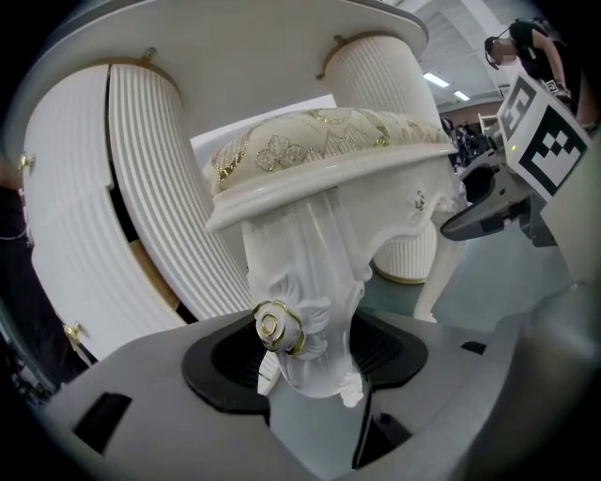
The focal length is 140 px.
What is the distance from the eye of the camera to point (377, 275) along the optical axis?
1.534 feet

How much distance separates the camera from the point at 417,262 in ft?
1.110

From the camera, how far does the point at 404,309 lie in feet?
1.121

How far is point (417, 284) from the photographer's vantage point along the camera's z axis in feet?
1.183

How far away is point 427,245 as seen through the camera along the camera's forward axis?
314mm

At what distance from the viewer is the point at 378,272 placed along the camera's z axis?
46.5 centimetres

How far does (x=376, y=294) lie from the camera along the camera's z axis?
0.423 meters

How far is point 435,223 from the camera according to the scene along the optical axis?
29.4 cm
